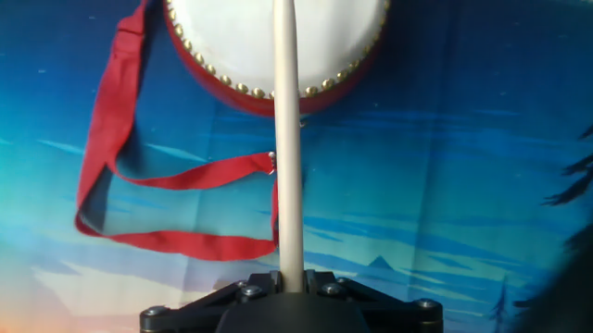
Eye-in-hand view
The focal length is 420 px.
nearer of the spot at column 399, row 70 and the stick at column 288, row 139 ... The stick at column 288, row 139.
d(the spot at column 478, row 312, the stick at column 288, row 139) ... 36.6 centimetres.
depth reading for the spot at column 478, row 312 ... 42.7 centimetres.
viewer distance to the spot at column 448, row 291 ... 42.3 centimetres.
